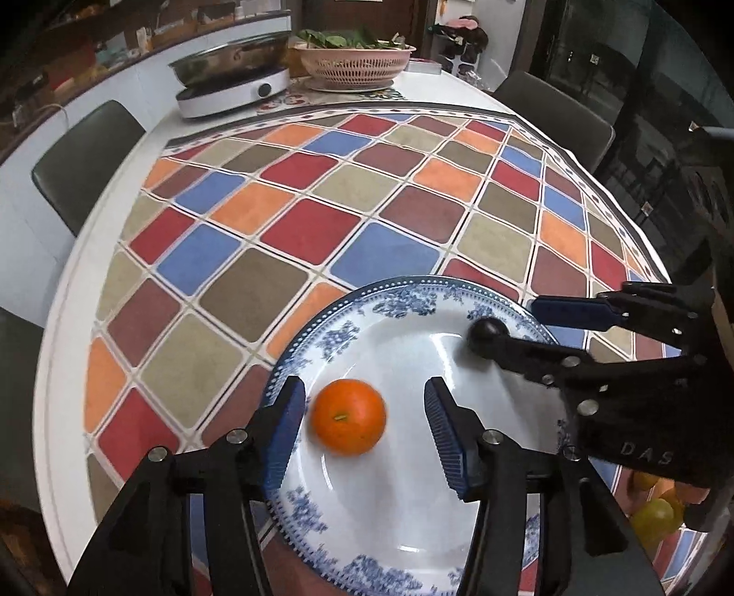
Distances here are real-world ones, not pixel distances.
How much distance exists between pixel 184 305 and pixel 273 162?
0.20 meters

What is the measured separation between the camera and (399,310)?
0.19 metres

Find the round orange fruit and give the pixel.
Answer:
(348, 423)

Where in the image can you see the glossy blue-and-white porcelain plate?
(414, 496)

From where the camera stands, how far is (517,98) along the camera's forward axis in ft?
1.76

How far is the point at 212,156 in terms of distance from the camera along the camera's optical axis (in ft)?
1.06

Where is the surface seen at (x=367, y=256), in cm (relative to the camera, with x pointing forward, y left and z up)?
(22.7, 0.0, 3.4)

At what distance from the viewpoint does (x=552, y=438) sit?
144mm

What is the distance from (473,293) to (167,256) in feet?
0.89

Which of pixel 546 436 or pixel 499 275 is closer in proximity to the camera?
pixel 546 436

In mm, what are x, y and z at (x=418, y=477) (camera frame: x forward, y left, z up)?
(138, -30, -103)

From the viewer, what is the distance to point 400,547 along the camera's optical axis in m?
0.11

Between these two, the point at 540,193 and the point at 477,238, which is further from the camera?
the point at 540,193

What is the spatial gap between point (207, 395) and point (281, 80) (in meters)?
0.56

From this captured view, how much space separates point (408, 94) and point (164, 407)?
2.136 feet

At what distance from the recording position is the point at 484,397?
0.543 feet

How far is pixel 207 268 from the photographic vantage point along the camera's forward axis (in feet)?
0.71

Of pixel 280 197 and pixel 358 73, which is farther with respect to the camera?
pixel 358 73

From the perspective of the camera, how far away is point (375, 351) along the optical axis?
0.18 metres
